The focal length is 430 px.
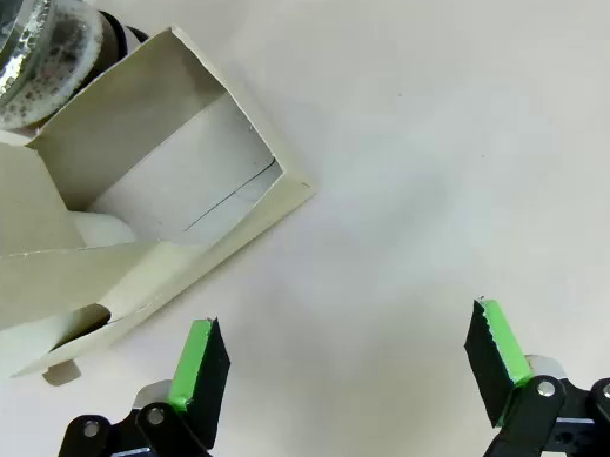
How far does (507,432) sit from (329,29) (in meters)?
0.237

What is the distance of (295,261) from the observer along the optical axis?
0.795ft

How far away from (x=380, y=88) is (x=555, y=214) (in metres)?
0.126

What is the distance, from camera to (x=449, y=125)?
0.229 m

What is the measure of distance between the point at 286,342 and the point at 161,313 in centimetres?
8.2

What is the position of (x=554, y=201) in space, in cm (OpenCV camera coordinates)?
(14.4, -1.5, 21.7)

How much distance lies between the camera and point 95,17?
0.193m

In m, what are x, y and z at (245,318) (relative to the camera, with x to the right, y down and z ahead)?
(-0.035, 0.053, 0.247)

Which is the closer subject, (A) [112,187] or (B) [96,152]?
(B) [96,152]

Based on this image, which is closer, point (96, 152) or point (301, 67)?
point (96, 152)

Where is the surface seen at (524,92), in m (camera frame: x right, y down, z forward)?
(0.130, -0.081, 0.221)

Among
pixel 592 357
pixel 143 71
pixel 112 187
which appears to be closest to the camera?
pixel 143 71

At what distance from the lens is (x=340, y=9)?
0.241m

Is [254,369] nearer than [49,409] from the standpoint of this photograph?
Yes

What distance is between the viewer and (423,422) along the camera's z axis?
0.744ft

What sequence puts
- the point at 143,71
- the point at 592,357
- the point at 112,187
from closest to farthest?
1. the point at 143,71
2. the point at 592,357
3. the point at 112,187

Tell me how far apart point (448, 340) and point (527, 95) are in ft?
0.495

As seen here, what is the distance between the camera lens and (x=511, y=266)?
0.725ft

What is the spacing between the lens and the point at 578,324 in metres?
0.212

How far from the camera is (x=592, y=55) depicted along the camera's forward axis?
213 millimetres

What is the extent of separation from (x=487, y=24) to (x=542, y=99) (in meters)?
0.058

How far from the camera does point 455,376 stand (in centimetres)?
22.5

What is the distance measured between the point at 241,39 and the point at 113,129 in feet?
0.332
